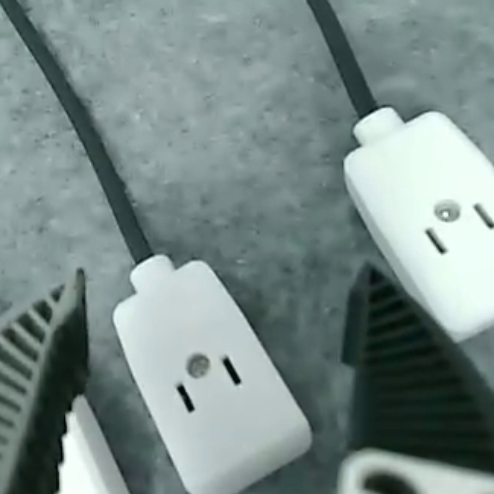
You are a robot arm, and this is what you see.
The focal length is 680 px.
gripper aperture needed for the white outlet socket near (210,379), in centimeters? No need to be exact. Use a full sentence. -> The white outlet socket near (210,379) measures 3 cm across.
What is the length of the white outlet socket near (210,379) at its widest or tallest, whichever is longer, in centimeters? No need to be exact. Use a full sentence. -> Judging from the image, the white outlet socket near (210,379) is about 6 cm long.
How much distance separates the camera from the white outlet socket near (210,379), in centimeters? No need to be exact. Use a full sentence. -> Measured from the camera, the white outlet socket near (210,379) is 16 cm away.
